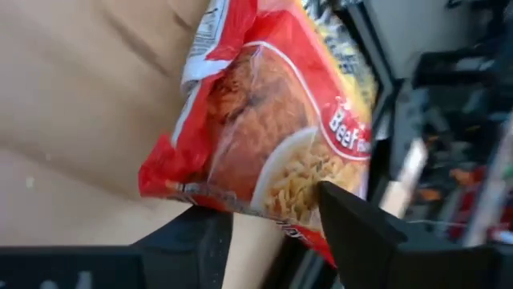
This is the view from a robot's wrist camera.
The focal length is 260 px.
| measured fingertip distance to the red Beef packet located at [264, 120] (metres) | 0.035 |
